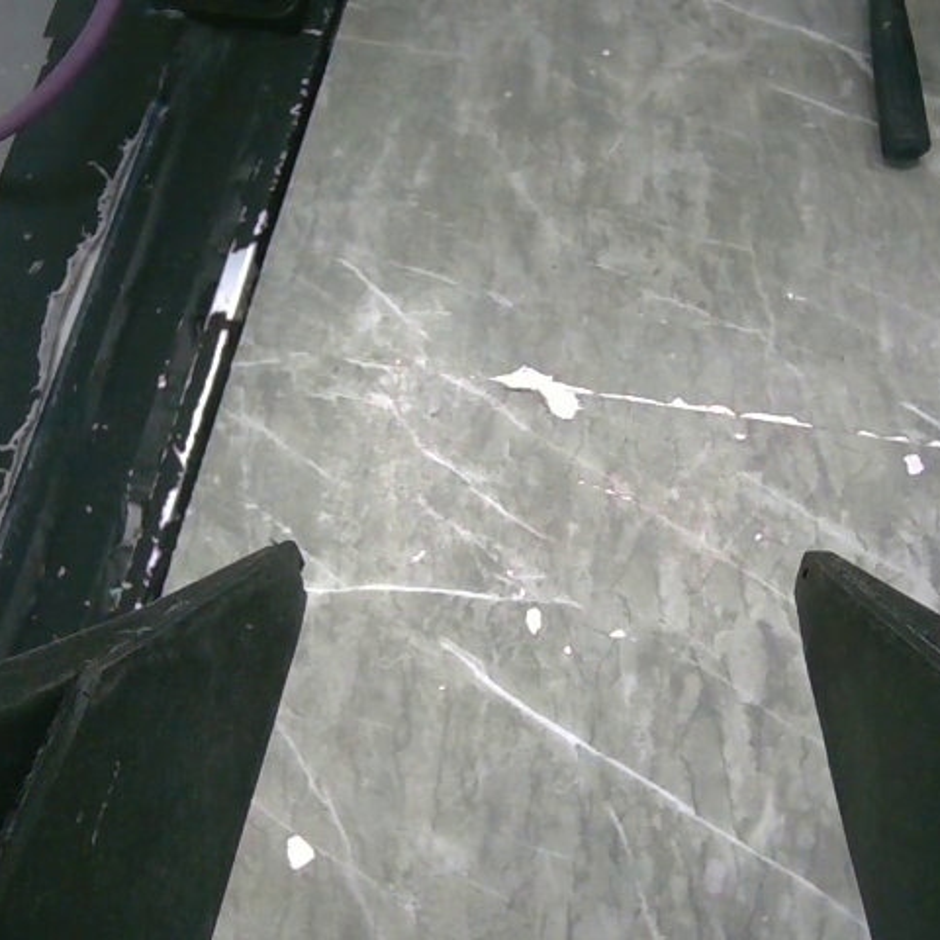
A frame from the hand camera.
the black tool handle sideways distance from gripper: 0.129 m right
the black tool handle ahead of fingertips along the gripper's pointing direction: 0.238 m
